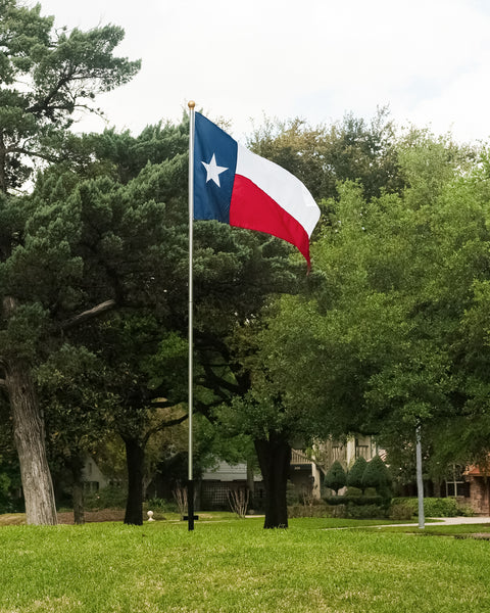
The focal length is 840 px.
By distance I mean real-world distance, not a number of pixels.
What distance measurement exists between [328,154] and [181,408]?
55.6ft

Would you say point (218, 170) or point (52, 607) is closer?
point (52, 607)

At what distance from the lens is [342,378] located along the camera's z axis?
2439cm

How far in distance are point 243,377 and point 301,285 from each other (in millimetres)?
7478

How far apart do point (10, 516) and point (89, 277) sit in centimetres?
2443

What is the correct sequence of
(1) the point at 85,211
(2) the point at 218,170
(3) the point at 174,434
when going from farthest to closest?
(3) the point at 174,434, (1) the point at 85,211, (2) the point at 218,170

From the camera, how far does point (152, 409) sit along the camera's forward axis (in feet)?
123

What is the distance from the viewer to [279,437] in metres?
32.5

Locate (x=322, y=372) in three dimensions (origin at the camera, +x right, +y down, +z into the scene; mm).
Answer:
(2254, 1925, 24500)

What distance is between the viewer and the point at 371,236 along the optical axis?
1062 inches

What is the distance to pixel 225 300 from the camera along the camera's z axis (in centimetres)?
2723

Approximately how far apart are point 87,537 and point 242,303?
12.4m

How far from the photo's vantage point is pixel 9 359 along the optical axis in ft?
83.7

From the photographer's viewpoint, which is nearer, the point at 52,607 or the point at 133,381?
the point at 52,607

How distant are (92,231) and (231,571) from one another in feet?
44.3

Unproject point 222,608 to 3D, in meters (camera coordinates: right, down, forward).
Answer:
(-0.29, 3.82, 10.62)

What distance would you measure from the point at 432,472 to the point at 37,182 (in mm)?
21735

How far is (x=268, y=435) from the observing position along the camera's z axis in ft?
107

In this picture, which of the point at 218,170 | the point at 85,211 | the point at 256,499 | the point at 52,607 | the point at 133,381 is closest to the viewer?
the point at 52,607

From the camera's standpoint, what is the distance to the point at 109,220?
23234mm

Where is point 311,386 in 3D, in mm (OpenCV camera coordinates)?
(1999, 2396, 25047)

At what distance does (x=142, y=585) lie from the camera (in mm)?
11625

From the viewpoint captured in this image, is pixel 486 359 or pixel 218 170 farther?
pixel 486 359
